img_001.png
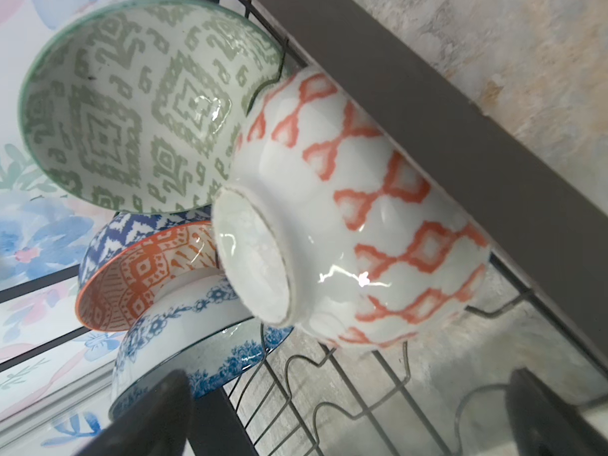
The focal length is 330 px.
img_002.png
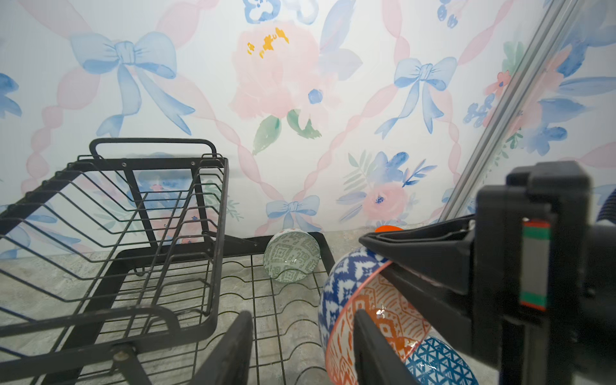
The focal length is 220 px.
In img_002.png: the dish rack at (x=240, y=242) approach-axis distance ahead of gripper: 309 millimetres
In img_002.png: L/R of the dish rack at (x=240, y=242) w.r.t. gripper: Left
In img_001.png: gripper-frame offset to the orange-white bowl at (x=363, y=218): 5 millimetres right, 41 millimetres up, 20 millimetres forward
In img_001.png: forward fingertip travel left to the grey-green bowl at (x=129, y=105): 116 millimetres
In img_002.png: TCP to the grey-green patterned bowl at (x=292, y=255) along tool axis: 323 millimetres
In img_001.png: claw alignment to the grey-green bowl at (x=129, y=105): 112 millimetres left, 49 millimetres up
